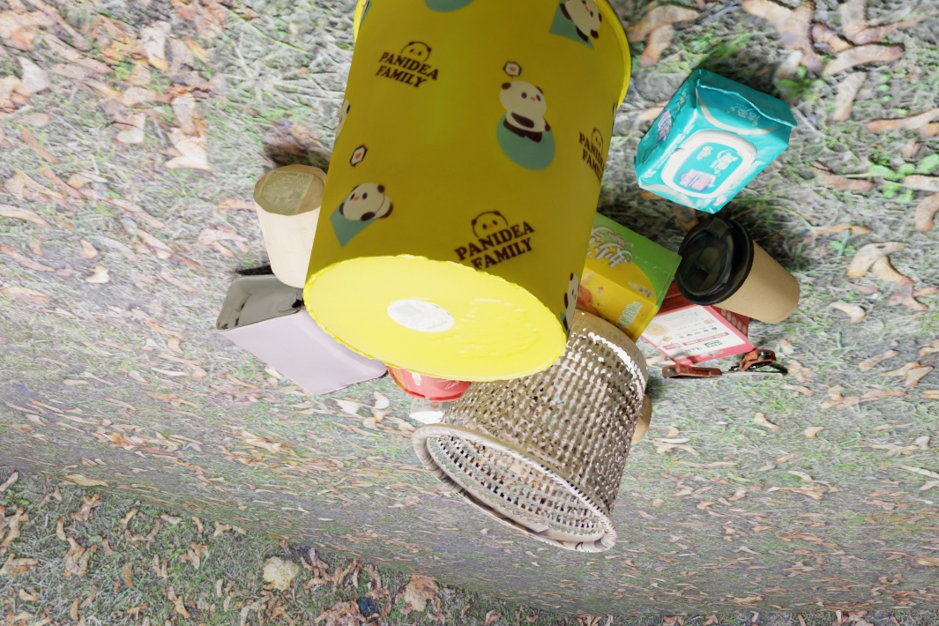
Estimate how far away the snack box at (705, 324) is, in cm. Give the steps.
Opposite edges: (661, 306), (753, 349)
True size across the line of sight ≈ 12.4 cm
Size in the image = sqrt((753 - 661)^2 + (349 - 306)^2) = 102 px
Focal length ≈ 810 px
Depth = focal length * true size / size in the image = 810 * 12.4 / 102 = 98.5 cm
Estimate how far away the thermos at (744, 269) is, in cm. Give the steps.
Opposite edges: (678, 253), (798, 284)
True size across the line of sight ≈ 13.0 cm
Size in the image = sqrt((798 - 678)^2 + (284 - 253)^2) = 124 px
Depth = focal length * true size / size in the image = 810 * 13.0 / 124 = 84.9 cm
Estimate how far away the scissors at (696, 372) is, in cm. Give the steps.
Opposite edges: (661, 374), (785, 367)
True size across the line of sight ≈ 16.1 cm
Size in the image = sqrt((785 - 661)^2 + (374 - 367)^2) = 124 px
Depth = focal length * true size / size in the image = 810 * 16.1 / 124 = 105.2 cm
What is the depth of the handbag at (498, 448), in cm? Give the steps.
Opposite edges: (473, 383), (549, 476)
True size across the line of sight ≈ 18.7 cm
Size in the image = sqrt((549 - 473)^2 + (476 - 383)^2) = 120 px
Depth = focal length * true size / size in the image = 810 * 18.7 / 120 = 126.2 cm
